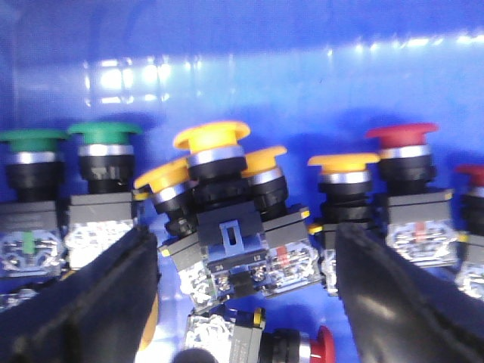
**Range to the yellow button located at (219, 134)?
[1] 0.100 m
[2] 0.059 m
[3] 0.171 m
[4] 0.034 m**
[3] 0.171 m

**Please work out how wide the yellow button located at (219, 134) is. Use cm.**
1.1 cm

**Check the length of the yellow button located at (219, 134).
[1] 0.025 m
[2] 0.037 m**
[2] 0.037 m

